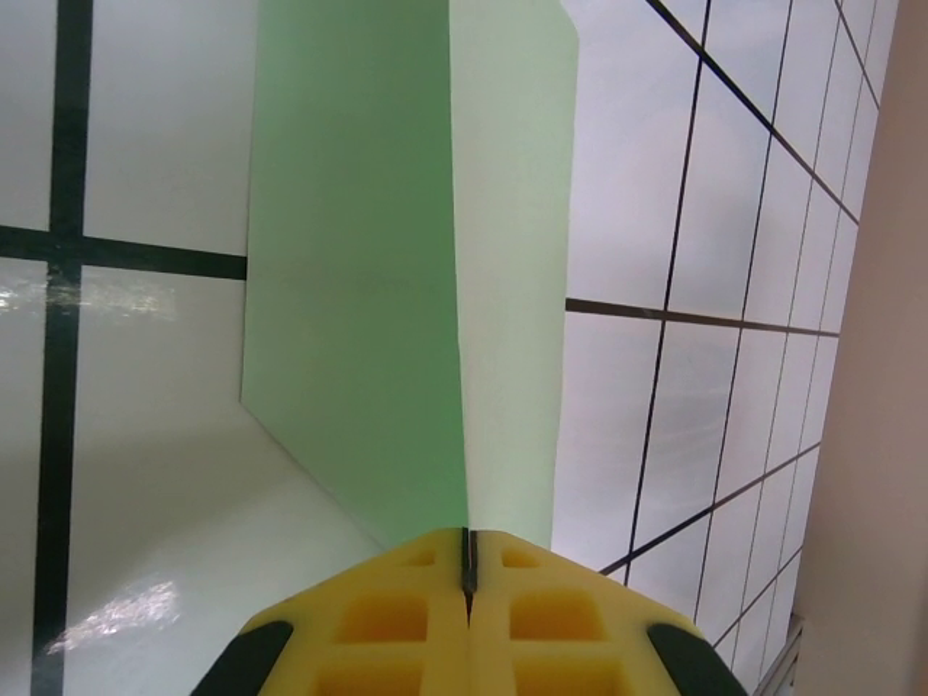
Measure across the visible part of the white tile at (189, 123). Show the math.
Actual size ≈ 2.3 cm
Endpoints: (90, 119), (250, 127)
Size in pixels = √((250 - 90)² + (127 - 119)²) = 160 px
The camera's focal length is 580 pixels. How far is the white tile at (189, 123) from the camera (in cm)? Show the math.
Depth = focal length · actual size / size in pixels = 580 · 2.3 / 160 = 8.3 cm
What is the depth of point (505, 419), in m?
0.14
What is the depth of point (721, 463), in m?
0.31
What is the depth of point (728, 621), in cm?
37.3
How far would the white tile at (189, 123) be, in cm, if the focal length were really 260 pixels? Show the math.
Depth = focal length · actual size / size in pixels = 260 · 2.3 / 160 = 3.7 cm
